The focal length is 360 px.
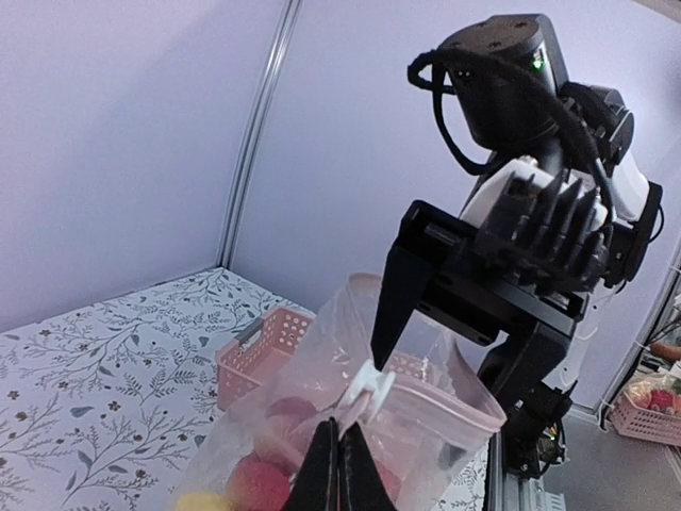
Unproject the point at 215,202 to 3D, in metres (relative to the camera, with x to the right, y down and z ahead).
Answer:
(-0.292, -0.115, 0.834)

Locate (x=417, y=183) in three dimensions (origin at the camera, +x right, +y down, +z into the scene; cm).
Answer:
(16.9, -14.1, 74.0)

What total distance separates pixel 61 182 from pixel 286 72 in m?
0.577

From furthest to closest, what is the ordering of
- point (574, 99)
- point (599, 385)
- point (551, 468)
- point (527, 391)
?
1. point (599, 385)
2. point (551, 468)
3. point (574, 99)
4. point (527, 391)

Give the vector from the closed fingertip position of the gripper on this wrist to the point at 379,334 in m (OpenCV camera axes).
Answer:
(0.018, -0.015, 0.061)

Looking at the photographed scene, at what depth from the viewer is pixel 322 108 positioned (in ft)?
2.587

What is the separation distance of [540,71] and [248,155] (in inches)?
31.43

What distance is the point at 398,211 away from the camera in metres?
0.764

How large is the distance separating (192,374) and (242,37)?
2.204 ft

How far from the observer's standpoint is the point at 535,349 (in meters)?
0.135

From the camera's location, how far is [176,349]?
531mm

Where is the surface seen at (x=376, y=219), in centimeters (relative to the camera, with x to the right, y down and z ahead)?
(8.5, -6.7, 78.5)

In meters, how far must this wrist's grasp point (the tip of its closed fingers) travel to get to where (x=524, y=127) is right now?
0.164

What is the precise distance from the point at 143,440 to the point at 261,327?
0.821 ft

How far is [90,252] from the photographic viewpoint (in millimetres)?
541

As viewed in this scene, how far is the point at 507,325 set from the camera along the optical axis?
0.503 feet

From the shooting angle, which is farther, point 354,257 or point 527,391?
point 354,257

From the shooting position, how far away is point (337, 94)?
77.0 centimetres

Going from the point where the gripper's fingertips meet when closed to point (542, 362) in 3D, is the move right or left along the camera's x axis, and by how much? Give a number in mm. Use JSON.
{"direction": "right", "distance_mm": 88}

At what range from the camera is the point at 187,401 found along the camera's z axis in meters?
0.436

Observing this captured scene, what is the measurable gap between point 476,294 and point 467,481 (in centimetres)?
42.9

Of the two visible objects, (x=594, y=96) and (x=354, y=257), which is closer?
(x=594, y=96)

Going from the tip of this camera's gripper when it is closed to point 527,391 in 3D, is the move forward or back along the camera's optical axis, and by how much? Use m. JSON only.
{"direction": "forward", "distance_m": 0.042}

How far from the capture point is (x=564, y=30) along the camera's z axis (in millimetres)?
550

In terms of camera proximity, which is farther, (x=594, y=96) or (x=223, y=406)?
(x=223, y=406)

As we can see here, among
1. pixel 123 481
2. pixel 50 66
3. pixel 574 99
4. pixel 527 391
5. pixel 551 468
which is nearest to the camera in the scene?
pixel 527 391

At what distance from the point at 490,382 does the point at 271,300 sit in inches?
27.46
